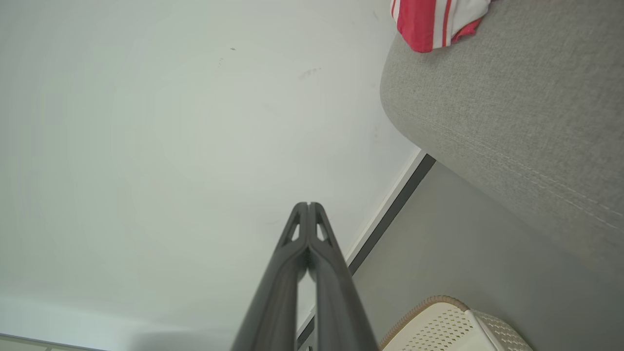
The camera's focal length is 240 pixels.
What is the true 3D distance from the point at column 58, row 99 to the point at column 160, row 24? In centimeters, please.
28.9

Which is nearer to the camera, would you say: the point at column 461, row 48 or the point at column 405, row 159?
point at column 461, row 48

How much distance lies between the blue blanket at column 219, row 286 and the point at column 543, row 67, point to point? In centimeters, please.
Not in this picture

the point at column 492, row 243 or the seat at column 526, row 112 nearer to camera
seat at column 526, row 112

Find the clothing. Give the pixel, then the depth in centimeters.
column 429, row 22, 22.0 cm

